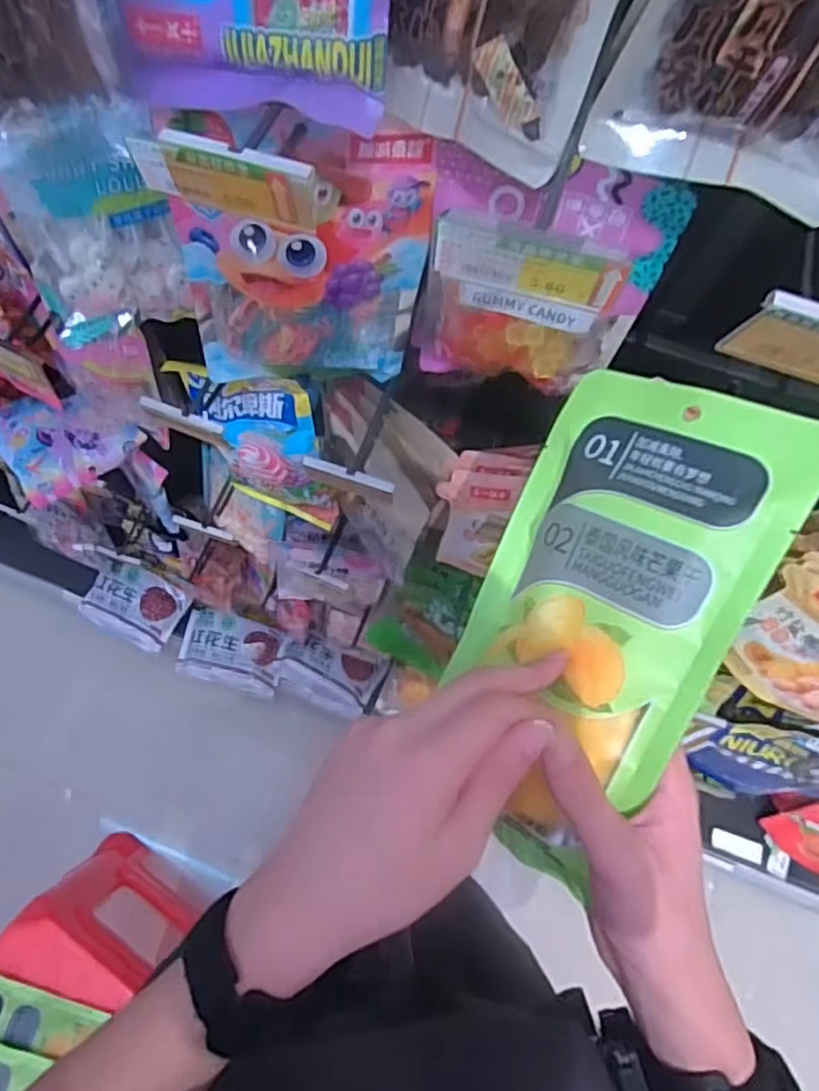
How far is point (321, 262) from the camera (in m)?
0.488
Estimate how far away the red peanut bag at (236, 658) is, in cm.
137.1
